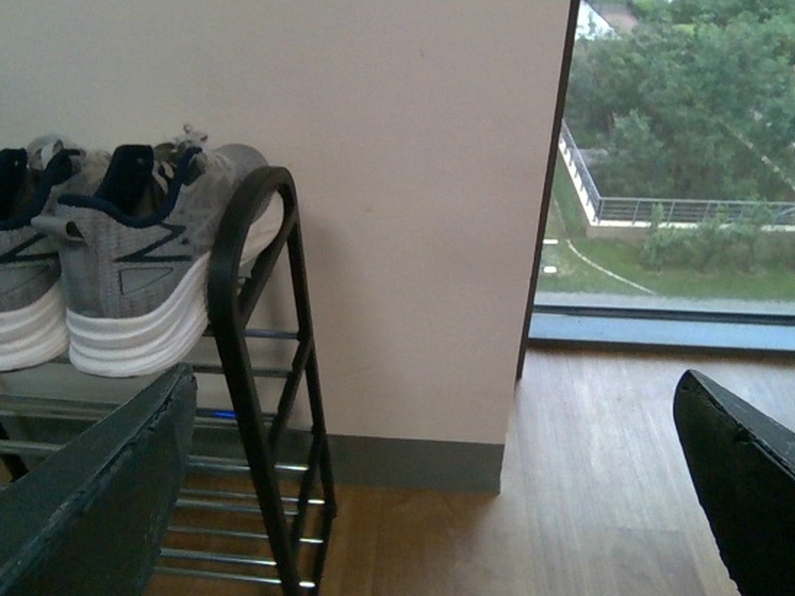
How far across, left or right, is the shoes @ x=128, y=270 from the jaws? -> 16.6 centimetres left.
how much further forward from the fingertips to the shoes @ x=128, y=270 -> Approximately 22.0 centimetres.
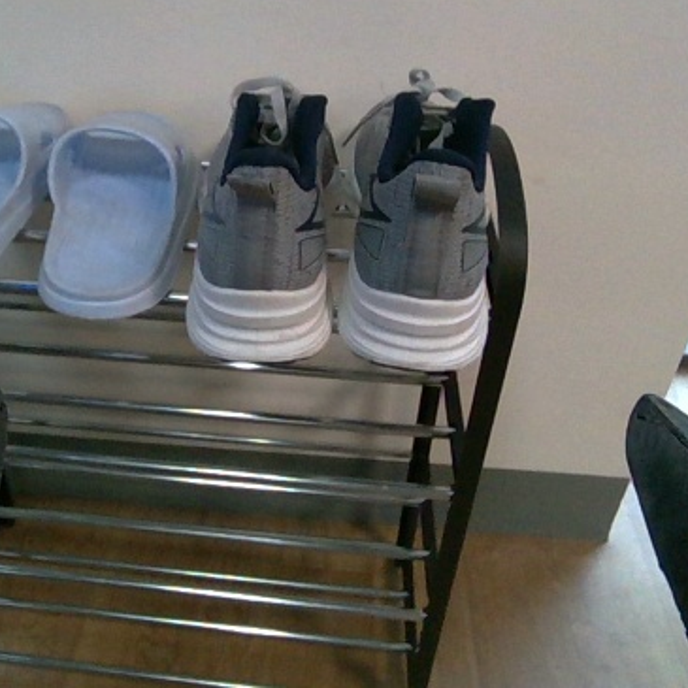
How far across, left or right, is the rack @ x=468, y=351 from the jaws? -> 10.3 centimetres right.
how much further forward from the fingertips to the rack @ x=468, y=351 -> Approximately 23.9 centimetres.
